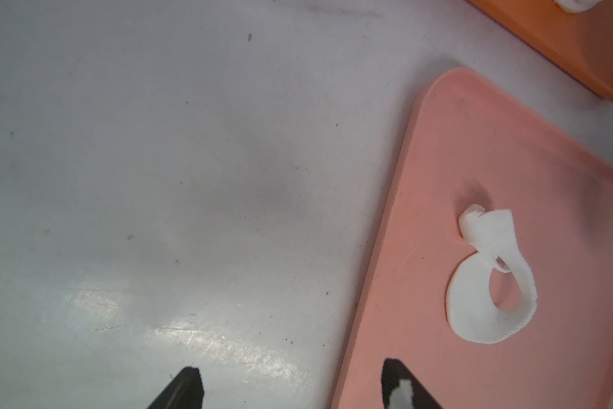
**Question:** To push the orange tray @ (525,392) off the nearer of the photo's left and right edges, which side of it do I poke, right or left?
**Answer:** left

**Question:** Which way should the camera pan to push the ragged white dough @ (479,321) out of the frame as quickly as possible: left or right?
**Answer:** left

